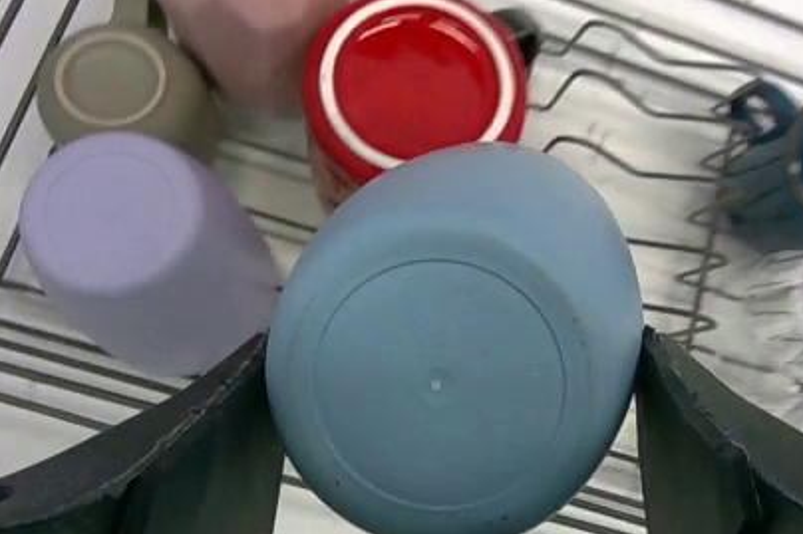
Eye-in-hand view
Of the pale blue cup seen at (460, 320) or the lavender tumbler, which one would someone be wrong to call the one on the right in this photo?
[A] the pale blue cup
[B] the lavender tumbler
B
Would the lavender tumbler survive a crop that discards the right half of the image?
[A] yes
[B] no
A
Suppose both were swapped for identical balls at the same spots. Which ball would appear tinier, the pale blue cup or the red mug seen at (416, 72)?
[A] the pale blue cup
[B] the red mug
B
